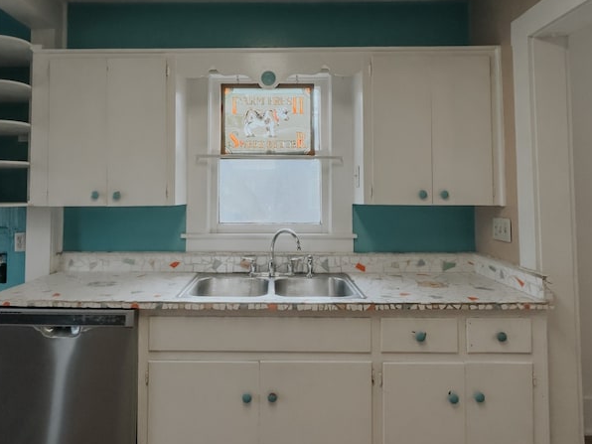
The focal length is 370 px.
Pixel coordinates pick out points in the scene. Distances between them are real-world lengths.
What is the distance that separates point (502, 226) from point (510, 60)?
83 cm

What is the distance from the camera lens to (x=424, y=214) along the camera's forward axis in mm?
2249

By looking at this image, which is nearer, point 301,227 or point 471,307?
point 471,307

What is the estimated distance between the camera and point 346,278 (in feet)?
6.68

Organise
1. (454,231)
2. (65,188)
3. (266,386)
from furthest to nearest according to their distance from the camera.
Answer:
(454,231) > (65,188) > (266,386)

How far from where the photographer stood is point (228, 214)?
231 centimetres

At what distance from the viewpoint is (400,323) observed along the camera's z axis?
1.55m

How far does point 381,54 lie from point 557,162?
3.21 feet

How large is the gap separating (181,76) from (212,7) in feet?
1.99

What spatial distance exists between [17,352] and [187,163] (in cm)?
125

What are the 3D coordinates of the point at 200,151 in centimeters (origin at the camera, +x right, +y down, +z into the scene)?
(-58, -43, 222)

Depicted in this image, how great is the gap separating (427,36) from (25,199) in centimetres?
260

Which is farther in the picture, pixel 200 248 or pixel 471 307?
pixel 200 248

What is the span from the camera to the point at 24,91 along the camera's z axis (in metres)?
1.93

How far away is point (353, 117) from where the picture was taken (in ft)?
7.35

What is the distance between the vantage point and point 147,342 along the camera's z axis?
5.06 feet

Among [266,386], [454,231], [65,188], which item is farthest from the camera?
[454,231]

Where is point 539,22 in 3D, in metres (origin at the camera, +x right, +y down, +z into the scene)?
(1.05, -0.86, 1.62)

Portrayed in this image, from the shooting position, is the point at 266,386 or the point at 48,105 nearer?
the point at 266,386

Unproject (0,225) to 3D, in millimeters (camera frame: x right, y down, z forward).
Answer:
(-1742, 24, 2128)

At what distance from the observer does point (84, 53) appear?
1913mm

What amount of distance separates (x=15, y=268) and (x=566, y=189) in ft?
9.58

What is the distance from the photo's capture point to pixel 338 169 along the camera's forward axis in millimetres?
2252
